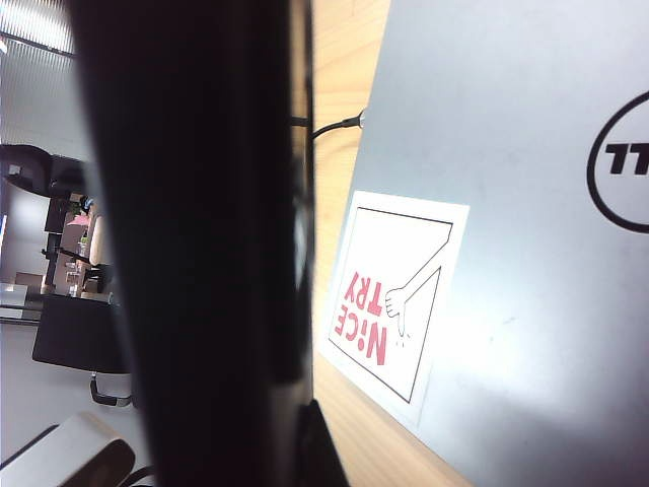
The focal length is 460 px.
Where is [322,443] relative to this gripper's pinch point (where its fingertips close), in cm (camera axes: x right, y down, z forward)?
(0.8, -0.2, -1.4)

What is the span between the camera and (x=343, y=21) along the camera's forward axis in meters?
0.36

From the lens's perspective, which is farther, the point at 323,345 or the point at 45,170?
the point at 45,170

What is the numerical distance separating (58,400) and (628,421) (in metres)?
3.42

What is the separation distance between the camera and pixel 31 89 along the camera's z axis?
162.96 inches

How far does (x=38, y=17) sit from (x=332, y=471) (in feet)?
16.31

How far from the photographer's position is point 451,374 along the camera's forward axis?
0.17m

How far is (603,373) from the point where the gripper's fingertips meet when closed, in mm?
89

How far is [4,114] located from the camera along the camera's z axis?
4155 mm

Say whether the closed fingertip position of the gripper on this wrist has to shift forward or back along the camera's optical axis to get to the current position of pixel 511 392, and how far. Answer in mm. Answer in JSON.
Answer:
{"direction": "forward", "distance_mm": 56}

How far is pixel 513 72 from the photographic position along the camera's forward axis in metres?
0.17

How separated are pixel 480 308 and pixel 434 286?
2.6 centimetres

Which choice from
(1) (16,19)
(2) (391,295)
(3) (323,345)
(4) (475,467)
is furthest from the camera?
(1) (16,19)

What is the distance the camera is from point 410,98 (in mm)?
227

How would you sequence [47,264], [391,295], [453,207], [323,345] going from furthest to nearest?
[47,264] > [323,345] > [391,295] > [453,207]

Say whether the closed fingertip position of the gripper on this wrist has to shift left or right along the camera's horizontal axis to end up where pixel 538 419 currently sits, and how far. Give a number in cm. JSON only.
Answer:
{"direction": "right", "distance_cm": 7.3}

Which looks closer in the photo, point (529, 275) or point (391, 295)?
point (529, 275)

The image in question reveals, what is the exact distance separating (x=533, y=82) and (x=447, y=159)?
45 millimetres

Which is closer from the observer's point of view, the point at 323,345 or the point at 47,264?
the point at 323,345

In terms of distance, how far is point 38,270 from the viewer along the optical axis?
5128 mm

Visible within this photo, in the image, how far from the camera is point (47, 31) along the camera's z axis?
13.050 ft

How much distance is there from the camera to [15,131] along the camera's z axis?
13.893 feet

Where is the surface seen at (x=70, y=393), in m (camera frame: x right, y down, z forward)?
(-1.663, 0.967, 2.966)

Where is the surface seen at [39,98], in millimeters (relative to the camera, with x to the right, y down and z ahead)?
(-2635, -1295, 4186)

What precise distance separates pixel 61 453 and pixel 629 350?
17.2 cm

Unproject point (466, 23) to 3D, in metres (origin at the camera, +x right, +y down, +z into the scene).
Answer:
(0.059, -0.094, 0.199)

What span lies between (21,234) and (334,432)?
19.473ft
